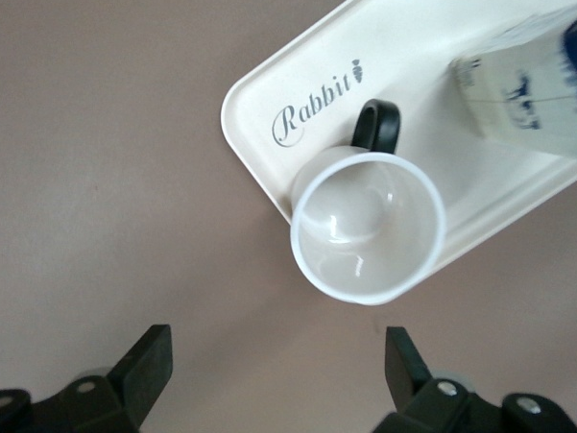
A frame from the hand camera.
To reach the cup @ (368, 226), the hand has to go right.
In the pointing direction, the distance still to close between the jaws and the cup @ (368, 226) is 15.6 cm.
